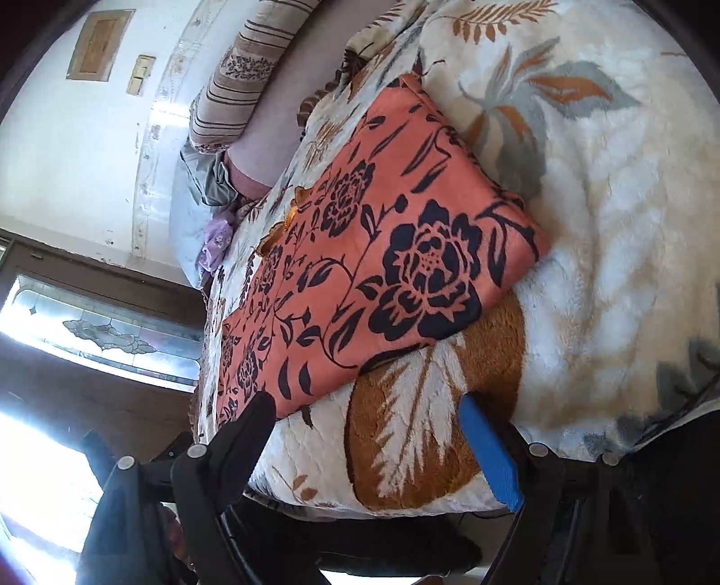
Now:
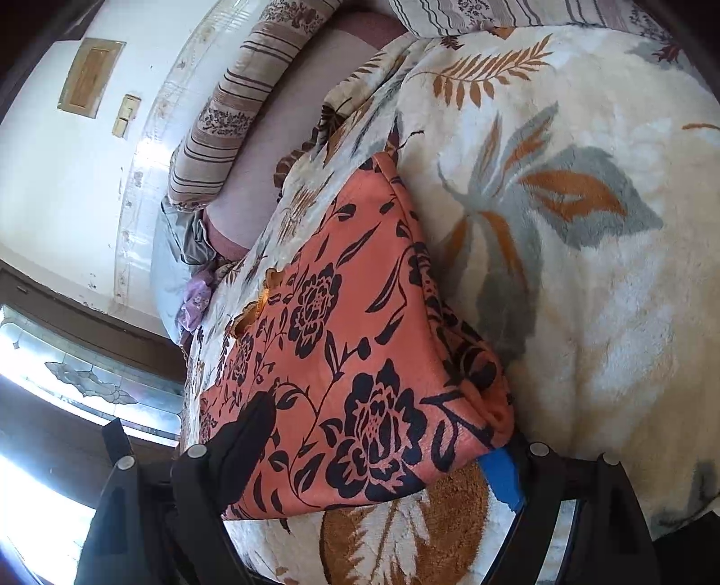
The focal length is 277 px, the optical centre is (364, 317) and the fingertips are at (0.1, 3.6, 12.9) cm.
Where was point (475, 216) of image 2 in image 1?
[491, 110]
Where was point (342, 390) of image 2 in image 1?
[379, 248]
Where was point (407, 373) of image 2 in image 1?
[456, 201]
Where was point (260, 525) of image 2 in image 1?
[280, 429]
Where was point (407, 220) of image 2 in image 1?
[434, 114]
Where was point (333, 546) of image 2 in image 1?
[359, 428]
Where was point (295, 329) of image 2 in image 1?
[328, 220]
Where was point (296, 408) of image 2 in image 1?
[331, 279]
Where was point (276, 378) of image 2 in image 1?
[308, 263]
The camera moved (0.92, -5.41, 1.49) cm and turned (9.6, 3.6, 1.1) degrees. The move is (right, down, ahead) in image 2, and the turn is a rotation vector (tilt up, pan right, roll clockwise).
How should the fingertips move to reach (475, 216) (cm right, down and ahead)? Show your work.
In image 1: (491, 110)
Lens distortion: too large to triangulate
Depth by eye: about 13.4 cm
Right of the camera: about 6.0 cm
Down from the camera: about -5.4 cm
Offset = (right, down, depth) - fingertips = (6.0, -5.4, 13.4) - (0.1, 3.6, 12.9) = (5.9, -9.0, 0.5) cm
Would closing now pinch that exact spot? no
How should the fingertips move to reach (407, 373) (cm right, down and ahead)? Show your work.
In image 1: (456, 201)
Lens distortion: too large to triangulate
Depth by eye: about 10.2 cm
Right of the camera = (x - centre x) * depth / focal length = (407 - 364) * 10.2 / 277 = 1.6 cm
Down from the camera = (y - centre y) * depth / focal length = (373 - 317) * 10.2 / 277 = 2.1 cm
Offset = (right, down, depth) - fingertips = (1.6, 2.1, 10.2) - (0.1, 3.6, 12.9) = (1.5, -1.5, -2.7) cm
Would closing now pinch that exact spot? no
